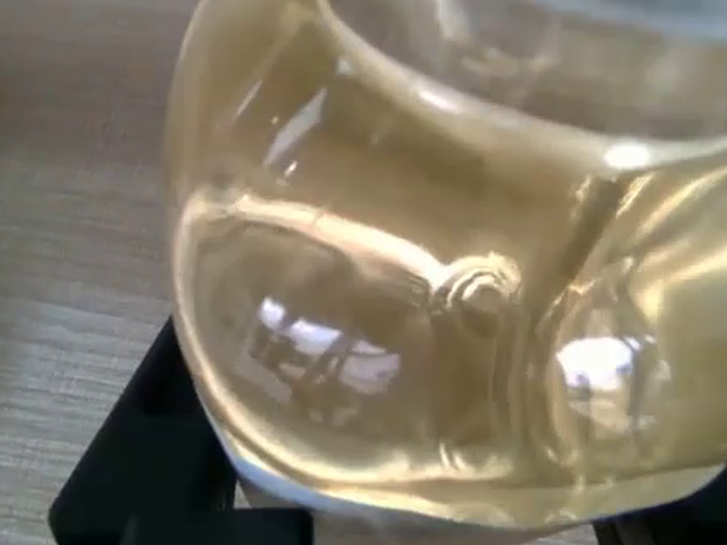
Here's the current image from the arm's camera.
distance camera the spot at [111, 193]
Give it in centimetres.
23.4 cm.

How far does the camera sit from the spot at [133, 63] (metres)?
0.273 m.

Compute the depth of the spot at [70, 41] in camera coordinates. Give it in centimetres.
27.7 cm.

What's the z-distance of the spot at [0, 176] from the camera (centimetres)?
23.2 cm.

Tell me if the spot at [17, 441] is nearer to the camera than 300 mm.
Yep.

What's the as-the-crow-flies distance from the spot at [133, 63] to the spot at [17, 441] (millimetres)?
186 mm.

